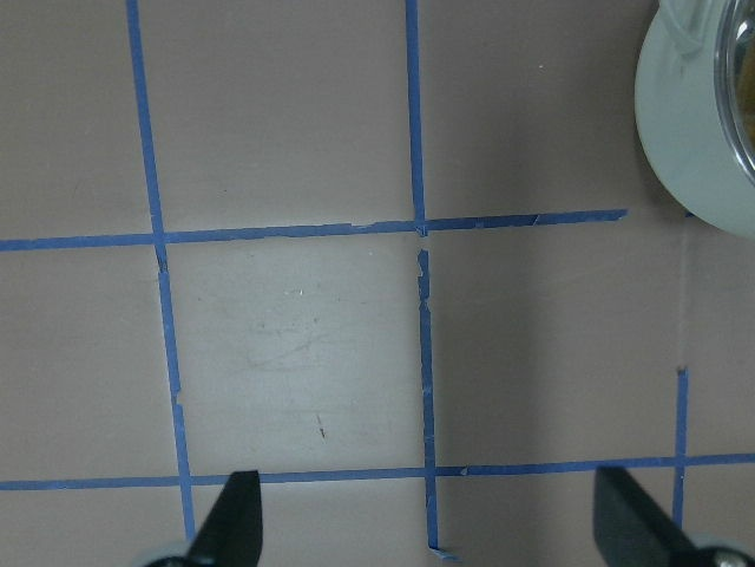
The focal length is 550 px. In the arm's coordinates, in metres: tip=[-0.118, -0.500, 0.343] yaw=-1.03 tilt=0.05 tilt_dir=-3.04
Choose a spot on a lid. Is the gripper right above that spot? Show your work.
Lid: pixel (737, 118)
Spot straight below the gripper: (402, 289)
Gap right in the picture ≈ 0.213 m
Gap up in the picture ≈ 0.133 m
Picture right, in the arm's axes = (cos(yaw), sin(yaw)) = (cos(-1.03), sin(-1.03)) = (0.515, -0.857)
Picture up, in the arm's axes = (-sin(yaw), cos(yaw)) = (0.857, 0.515)
Move = gap right * picture right + gap up * picture up = 0.213 * (0.515, -0.857) + 0.133 * (0.857, 0.515) = (0.224, -0.114) m
New position = tip + move = (-0.118, -0.500) + (0.224, -0.114) = (0.106, -0.614) m
Distance to move = sqrt(0.224^2 + (-0.114)^2) = 0.251 m
Lined up (within 0.02 m)? 0.251 >= 0.02, so no
